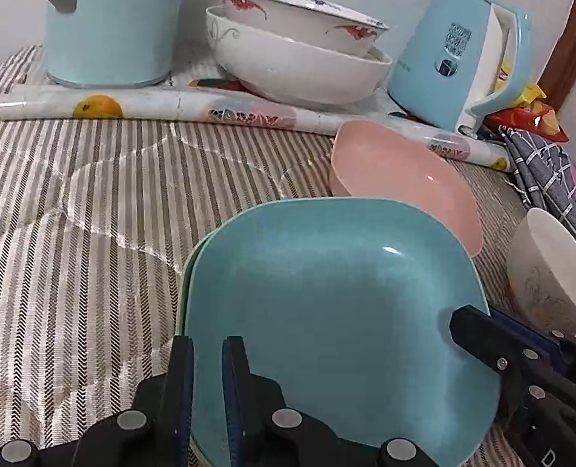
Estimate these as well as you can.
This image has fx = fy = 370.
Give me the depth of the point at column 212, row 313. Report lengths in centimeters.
16.0
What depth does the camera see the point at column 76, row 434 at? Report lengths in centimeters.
12.1
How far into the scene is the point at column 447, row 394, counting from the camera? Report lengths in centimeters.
15.4
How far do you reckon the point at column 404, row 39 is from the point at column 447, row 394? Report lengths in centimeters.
51.9
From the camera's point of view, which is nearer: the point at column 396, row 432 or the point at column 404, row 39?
point at column 396, row 432
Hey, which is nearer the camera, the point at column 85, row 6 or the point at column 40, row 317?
point at column 40, row 317
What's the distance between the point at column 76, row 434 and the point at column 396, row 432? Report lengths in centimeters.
14.3
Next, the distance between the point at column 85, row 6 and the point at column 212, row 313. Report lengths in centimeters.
25.9
